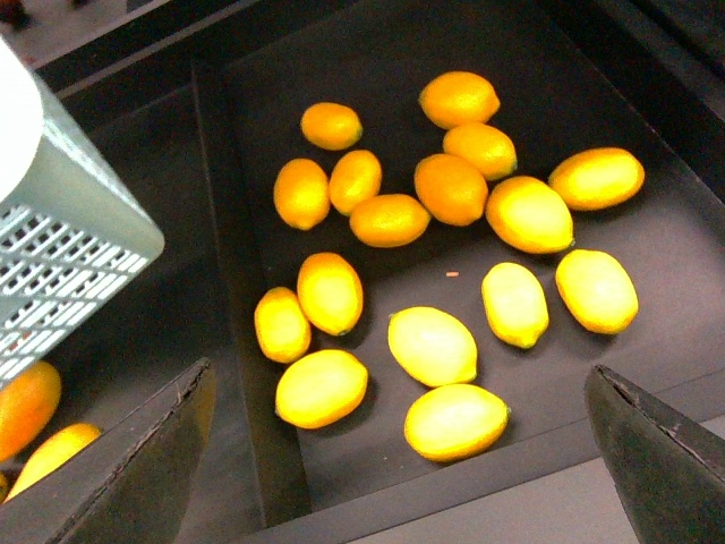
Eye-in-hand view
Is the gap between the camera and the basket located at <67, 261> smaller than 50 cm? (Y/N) Y
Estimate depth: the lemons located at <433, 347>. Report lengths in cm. 39.4 cm or so.
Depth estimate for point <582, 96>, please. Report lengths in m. 0.520 m.
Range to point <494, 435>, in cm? Approximately 35.8 cm.
